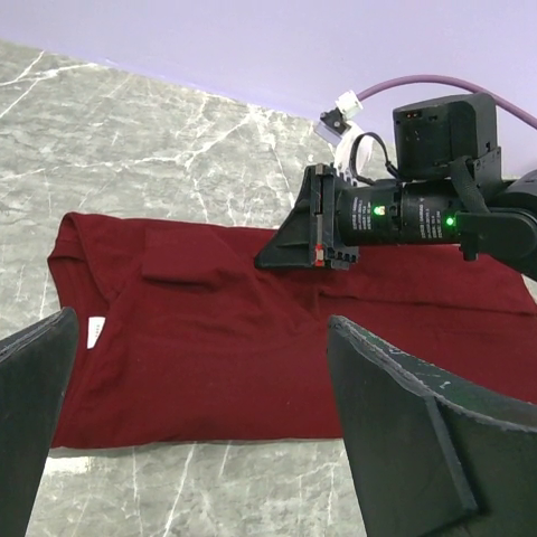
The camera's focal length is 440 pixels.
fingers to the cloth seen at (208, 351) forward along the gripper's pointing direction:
12.7cm
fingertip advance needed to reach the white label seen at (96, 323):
13.7cm
